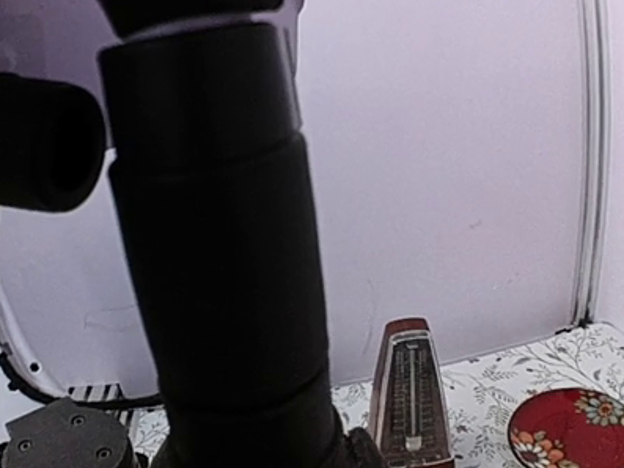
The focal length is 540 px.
Is point column 532, row 245 in excess of 2 m from the lens?
No.
Compare the depth of point column 400, row 409 and point column 18, row 179; which is closer to the camera?
Point column 18, row 179.
If I'm looking through this camera, how far away is point column 514, row 93? Use meters.
Around 0.665 m.
Range to point column 370, row 40? Use meters.
Around 0.616 m.
Please identify which of point column 528, row 21 and point column 374, row 333 is nearest the camera.
Point column 528, row 21.
Tell me how far it is between point column 18, row 179 and point column 514, row 93. Use meters.
Around 0.705 m.
Now find how far point column 370, row 40 is from point column 400, row 409. Use meters.
Around 0.419 m.
